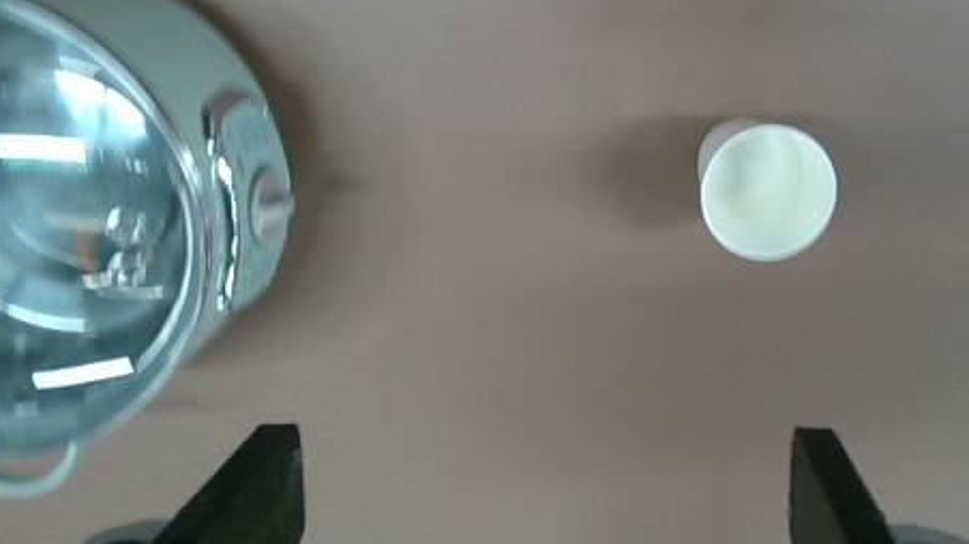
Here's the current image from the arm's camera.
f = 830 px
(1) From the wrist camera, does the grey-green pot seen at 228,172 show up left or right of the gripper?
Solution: left
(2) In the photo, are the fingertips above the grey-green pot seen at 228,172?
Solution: no
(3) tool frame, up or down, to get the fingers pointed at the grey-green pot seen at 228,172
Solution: up
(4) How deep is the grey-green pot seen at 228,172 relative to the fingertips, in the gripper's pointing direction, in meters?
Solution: 0.257 m
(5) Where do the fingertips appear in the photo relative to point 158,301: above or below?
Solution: below
